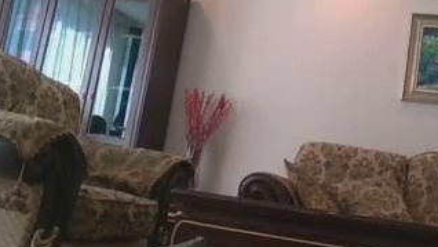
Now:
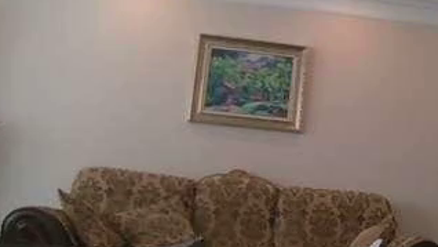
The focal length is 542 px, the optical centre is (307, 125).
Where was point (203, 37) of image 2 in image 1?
[415, 17]
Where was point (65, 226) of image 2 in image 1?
[290, 192]
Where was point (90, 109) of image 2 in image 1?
[310, 89]
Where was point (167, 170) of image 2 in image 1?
[380, 146]
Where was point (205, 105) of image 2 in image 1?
[418, 84]
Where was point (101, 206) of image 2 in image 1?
[320, 177]
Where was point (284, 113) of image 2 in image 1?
out of view
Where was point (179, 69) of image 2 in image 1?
[392, 49]
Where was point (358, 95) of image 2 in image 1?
out of view
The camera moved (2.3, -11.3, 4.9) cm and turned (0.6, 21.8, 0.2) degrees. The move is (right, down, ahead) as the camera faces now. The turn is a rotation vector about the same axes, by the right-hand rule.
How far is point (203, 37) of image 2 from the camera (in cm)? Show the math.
In image 1: (415, 17)
Lens distortion: small
Corrected for the turn = (415, 17) rotated by (-0.6, -21.8, -0.2) degrees = (206, 23)
Shift in y = 23 - 37 = -14 px
Pixels from centre = 23 - 125 = -102 px
Depth = (focal length * move down - pixels from centre * move ahead) / shift = (542 * (-11.3) - (-102) * 4.9) / (-14) = (-6124.6 - (-499.8)) / (-14) = -5624.8 / (-14) = 401.8 cm
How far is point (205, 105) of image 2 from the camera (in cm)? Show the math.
In image 1: (418, 84)
Lens distortion: small
Corrected for the turn = (418, 84) rotated by (-0.6, -21.8, -0.2) degrees = (209, 90)
Shift in y = 90 - 105 = -15 px
Pixels from centre = 90 - 125 = -35 px
Depth = (focal length * move down - pixels from centre * move ahead) / shift = (542 * (-11.3) - (-35) * 4.9) / (-15) = (-6124.6 - (-171.5)) / (-15) = -5953.1 / (-15) = 396.9 cm
